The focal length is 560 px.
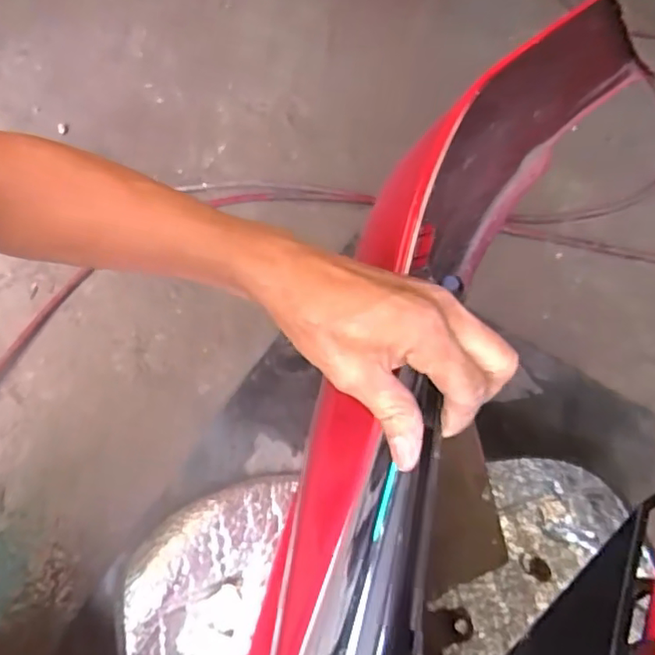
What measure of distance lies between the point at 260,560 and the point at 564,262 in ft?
2.190

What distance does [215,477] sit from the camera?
751 millimetres

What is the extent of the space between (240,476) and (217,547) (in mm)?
90

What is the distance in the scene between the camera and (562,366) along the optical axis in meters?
0.910

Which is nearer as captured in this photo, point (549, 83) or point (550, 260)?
point (549, 83)

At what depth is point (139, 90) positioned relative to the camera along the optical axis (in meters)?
1.076

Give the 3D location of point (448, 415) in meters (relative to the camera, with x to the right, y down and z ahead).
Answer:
(0.062, 0.044, 0.334)

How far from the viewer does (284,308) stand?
0.322 meters

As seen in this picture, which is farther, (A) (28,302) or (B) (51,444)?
(A) (28,302)

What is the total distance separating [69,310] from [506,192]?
0.643 m

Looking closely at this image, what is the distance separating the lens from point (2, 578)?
2.204 ft

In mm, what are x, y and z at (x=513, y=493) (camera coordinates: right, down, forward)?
(222, 195, 798)

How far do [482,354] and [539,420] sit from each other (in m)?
0.591

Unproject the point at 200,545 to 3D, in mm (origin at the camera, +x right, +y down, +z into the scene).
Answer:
(-151, 238, 680)

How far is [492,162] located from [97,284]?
1.980 feet

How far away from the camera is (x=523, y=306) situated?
37.29 inches

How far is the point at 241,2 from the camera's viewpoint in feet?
4.148

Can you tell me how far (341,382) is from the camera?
32.6cm

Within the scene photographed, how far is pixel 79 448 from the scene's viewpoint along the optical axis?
745 millimetres

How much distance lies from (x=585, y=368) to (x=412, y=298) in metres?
0.687

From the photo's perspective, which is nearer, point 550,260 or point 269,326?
point 269,326

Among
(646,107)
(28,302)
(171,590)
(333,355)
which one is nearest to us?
(333,355)

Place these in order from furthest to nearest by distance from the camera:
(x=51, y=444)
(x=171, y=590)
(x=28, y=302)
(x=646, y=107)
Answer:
1. (x=646, y=107)
2. (x=28, y=302)
3. (x=51, y=444)
4. (x=171, y=590)
